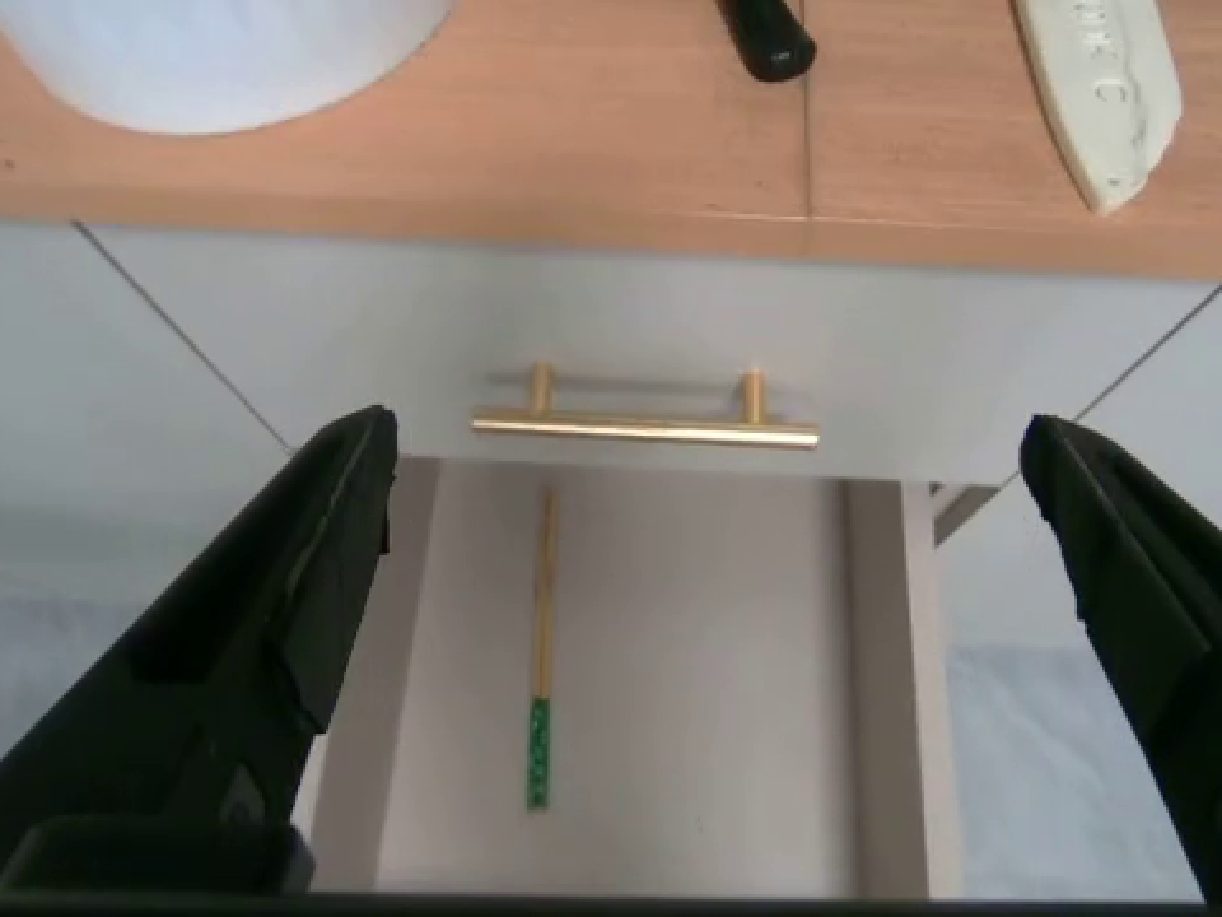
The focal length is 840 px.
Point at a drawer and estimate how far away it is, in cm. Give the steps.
Location: (915, 357)
Opposite edges: (189, 338), (1109, 386)
Size in pixels = √((1109 - 189)² + (386 - 338)²) = 921 px
Actual size ≈ 40.8 cm
Distance = focal length × actual size / size in pixels = 840 × 40.8 / 921 = 37.2 cm
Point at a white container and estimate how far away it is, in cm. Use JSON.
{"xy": [161, 64], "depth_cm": 23.7}
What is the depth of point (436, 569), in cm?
61.1
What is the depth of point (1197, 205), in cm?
27.2
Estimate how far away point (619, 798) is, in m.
0.569
